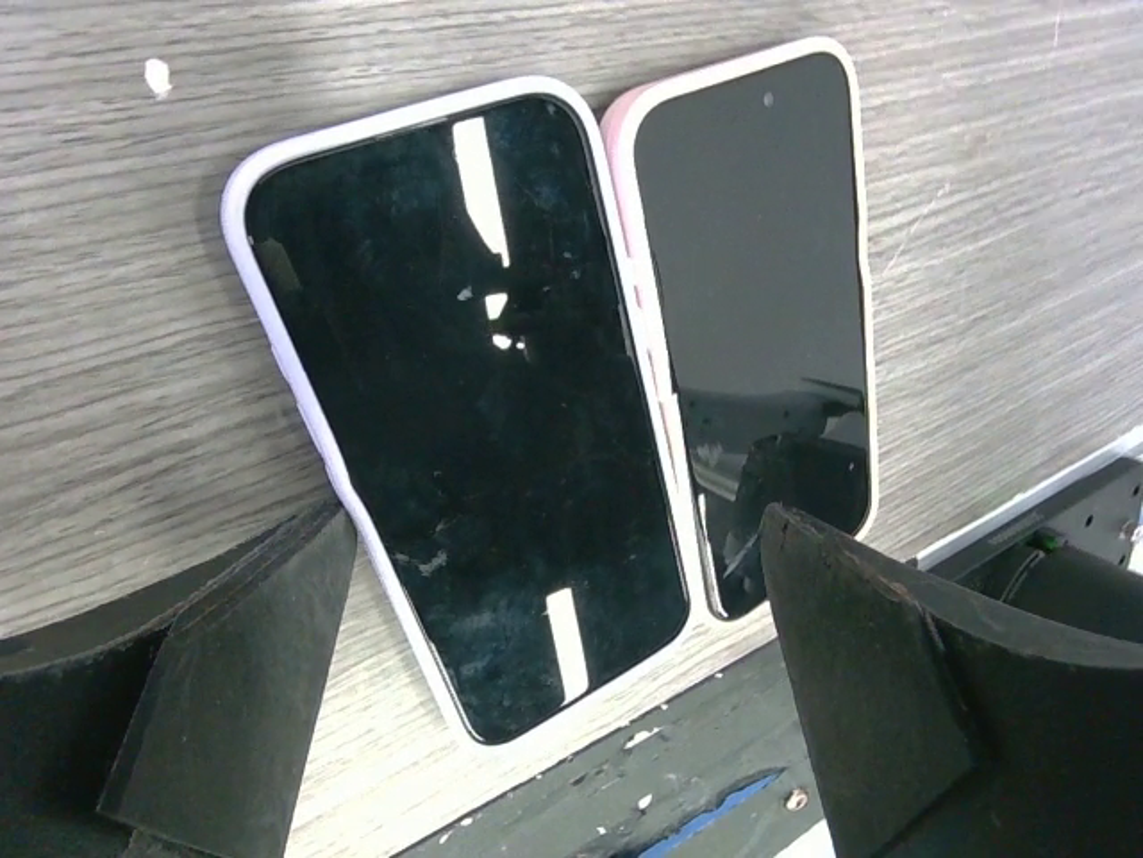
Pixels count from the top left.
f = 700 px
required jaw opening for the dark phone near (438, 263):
7 centimetres
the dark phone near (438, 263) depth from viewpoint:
14 centimetres
